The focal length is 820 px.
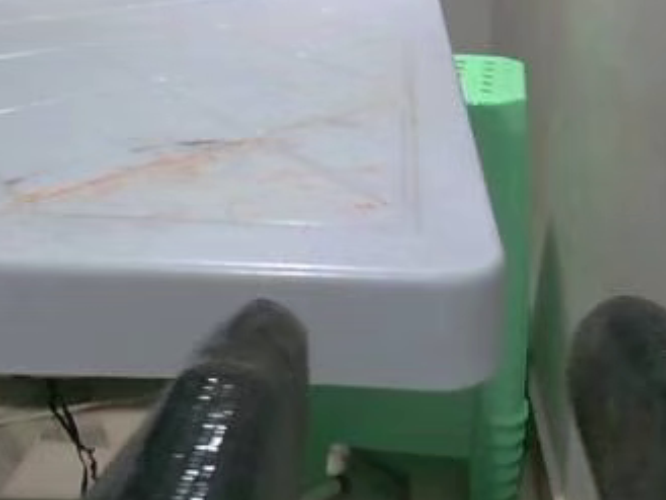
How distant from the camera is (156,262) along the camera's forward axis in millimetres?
253

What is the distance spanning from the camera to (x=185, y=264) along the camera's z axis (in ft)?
0.83

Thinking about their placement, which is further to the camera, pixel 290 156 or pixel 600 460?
pixel 290 156

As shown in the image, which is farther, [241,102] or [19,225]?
[241,102]

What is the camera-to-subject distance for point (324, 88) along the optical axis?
0.46m

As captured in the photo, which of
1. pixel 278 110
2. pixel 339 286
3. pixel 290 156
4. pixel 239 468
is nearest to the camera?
pixel 239 468

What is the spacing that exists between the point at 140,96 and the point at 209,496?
1.296 ft

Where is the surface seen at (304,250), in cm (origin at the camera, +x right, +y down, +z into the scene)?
(-0.9, 0.0, 25.9)

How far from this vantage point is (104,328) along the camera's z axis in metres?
0.26

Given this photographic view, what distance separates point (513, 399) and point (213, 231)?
0.85 meters

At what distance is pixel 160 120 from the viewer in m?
0.40

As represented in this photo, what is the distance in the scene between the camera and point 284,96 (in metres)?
0.44

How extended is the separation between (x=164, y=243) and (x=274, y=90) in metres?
0.21

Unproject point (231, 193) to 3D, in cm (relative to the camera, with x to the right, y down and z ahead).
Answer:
(-3.7, -2.1, 30.7)

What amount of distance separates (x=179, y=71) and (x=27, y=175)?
0.614 feet

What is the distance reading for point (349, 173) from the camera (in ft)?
1.09

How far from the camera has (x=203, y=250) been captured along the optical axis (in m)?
0.26

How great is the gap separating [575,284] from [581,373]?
0.95 metres

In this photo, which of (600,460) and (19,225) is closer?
(600,460)

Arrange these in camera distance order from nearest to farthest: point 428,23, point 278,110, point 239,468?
1. point 239,468
2. point 278,110
3. point 428,23

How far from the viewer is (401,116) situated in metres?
0.41

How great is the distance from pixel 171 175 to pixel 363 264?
11.0 centimetres

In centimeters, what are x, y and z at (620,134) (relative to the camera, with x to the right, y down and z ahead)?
(30.5, -12.3, 85.8)
